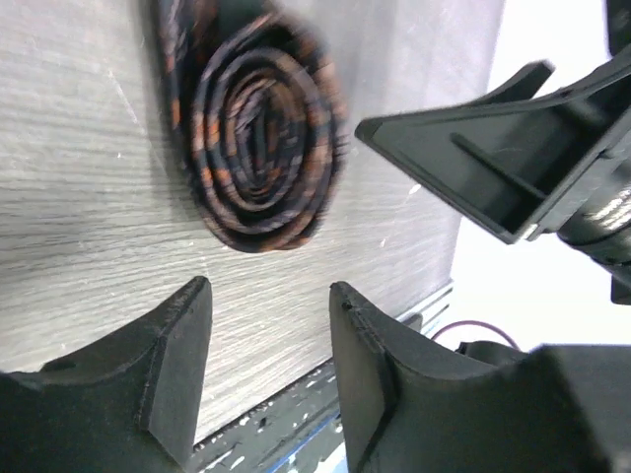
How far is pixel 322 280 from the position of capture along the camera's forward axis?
0.313m

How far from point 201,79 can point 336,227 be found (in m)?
0.167

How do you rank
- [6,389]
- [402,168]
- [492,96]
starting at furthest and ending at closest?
1. [492,96]
2. [402,168]
3. [6,389]

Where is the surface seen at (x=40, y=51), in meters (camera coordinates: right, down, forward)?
(-0.081, -0.054, 0.117)

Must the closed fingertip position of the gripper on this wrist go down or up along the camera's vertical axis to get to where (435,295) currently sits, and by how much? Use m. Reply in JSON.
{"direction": "down", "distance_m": 0.067}

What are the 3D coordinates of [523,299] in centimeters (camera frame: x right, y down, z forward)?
(33.6, 10.2, 72.5)

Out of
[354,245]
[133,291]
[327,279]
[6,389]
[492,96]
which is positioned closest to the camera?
[6,389]

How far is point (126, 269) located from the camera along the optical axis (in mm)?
161

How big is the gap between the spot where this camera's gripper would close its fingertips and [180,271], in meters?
0.059

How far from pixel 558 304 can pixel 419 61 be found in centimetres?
50.7

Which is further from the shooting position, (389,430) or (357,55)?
(357,55)

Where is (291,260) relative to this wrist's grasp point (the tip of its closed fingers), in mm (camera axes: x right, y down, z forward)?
(1, -4, 120)

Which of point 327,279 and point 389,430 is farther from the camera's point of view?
point 327,279

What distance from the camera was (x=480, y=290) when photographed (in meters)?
0.753

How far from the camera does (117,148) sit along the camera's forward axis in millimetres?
146

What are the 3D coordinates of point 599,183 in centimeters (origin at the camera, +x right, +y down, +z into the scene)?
(12.3, -2.3, 19.7)

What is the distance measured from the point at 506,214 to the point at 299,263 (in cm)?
12.6

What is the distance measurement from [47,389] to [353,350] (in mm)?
74

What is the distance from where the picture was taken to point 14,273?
0.124 meters

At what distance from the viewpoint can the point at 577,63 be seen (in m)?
0.657

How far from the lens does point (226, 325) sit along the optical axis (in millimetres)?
226

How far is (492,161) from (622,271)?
0.110 meters

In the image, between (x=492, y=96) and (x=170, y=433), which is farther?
(x=492, y=96)

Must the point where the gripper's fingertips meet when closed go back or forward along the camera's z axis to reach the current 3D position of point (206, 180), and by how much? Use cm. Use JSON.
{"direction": "forward", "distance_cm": 2.3}

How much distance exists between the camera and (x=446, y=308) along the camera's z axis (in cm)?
72.3

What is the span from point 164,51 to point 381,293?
0.325 meters

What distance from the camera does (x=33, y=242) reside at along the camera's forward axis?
0.128 meters
